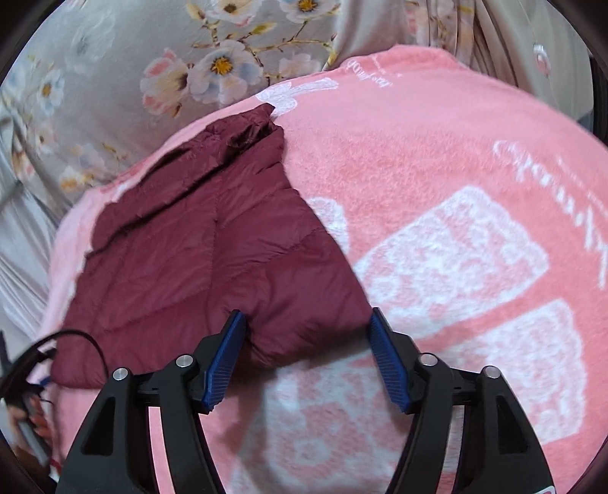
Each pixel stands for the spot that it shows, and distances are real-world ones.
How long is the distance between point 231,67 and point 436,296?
2.437ft

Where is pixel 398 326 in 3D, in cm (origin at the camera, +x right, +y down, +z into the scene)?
(4.6, 3.5, 10.6)

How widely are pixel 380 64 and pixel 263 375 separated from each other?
73.1cm

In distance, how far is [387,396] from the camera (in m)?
0.088

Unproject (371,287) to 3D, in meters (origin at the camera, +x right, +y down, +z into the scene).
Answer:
(0.036, 0.018, 0.125)

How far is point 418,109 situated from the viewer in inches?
9.98

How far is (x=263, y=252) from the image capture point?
0.144 meters

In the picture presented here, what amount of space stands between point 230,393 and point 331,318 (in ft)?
0.243

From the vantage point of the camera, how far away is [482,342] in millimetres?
83

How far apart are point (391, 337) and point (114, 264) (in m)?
0.343

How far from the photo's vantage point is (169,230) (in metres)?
0.229

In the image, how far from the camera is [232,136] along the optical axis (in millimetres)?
288

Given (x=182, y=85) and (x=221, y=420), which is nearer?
(x=221, y=420)

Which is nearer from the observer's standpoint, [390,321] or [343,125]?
[390,321]

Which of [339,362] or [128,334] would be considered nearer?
[339,362]

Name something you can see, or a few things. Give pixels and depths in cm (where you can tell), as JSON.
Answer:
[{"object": "pink blanket", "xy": [455, 190], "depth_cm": 14.3}, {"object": "black cable", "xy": [77, 332]}, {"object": "grey floral sheet", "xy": [113, 75]}, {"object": "jacket", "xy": [212, 243], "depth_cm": 18.1}]

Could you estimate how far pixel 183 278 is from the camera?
164mm

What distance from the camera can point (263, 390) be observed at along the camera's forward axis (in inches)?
4.27
